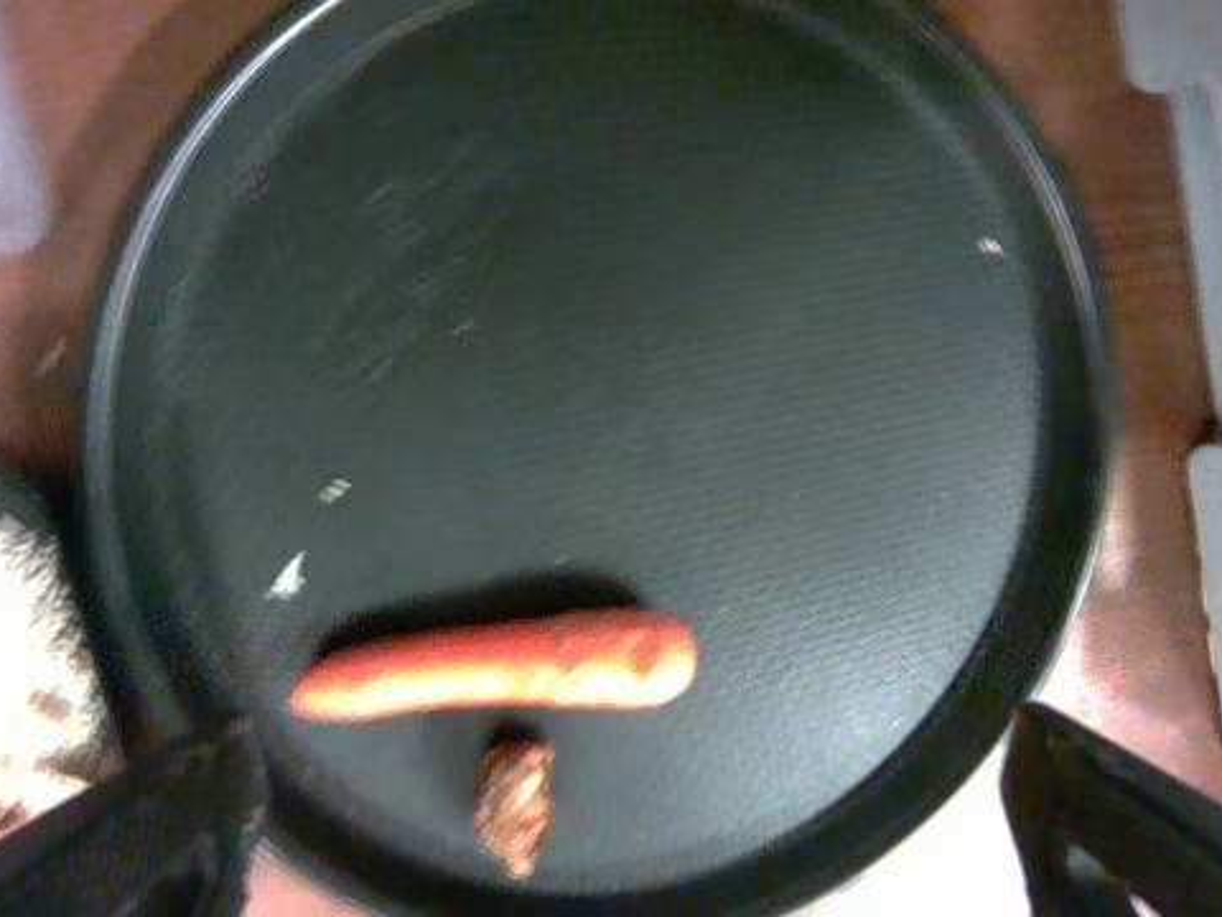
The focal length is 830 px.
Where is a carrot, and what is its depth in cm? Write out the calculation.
Location: (581, 661)
Opposite edges: (313, 671), (697, 656)
Size in pixels = √((697 − 313)² + (671 − 656)²) = 384 px
Physical size ≈ 12.5 cm
Depth = focal length × physical size / size in pixels = 830 × 12.5 / 384 = 27.0 cm
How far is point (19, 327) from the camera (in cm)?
24.3
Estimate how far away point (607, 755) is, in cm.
30.4
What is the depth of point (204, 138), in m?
0.235
